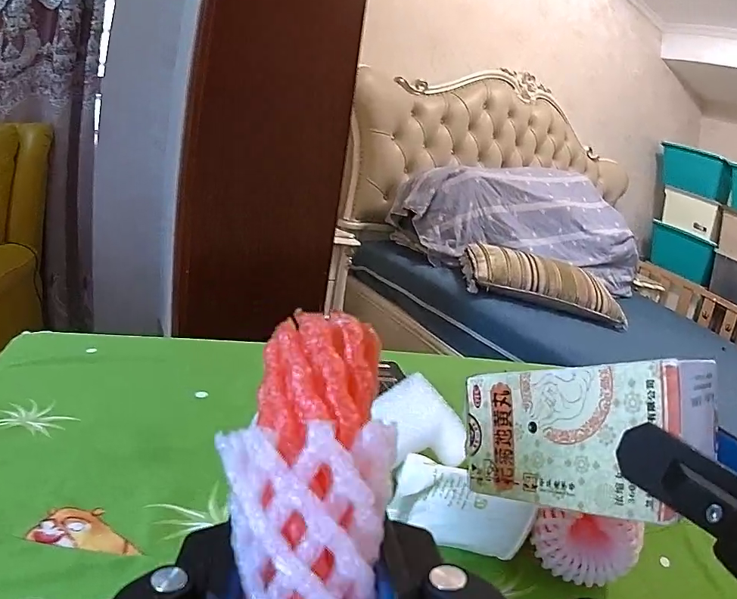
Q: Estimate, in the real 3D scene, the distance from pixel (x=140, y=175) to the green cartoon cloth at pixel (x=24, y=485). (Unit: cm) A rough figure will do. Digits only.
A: 137
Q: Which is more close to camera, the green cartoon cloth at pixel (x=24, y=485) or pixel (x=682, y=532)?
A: green cartoon cloth at pixel (x=24, y=485)
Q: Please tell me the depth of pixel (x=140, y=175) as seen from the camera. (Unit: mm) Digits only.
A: 1375
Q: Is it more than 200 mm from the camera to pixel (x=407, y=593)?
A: No
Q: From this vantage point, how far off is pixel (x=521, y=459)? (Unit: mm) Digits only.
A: 170
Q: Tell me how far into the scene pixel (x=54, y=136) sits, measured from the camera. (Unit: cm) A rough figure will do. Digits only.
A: 132
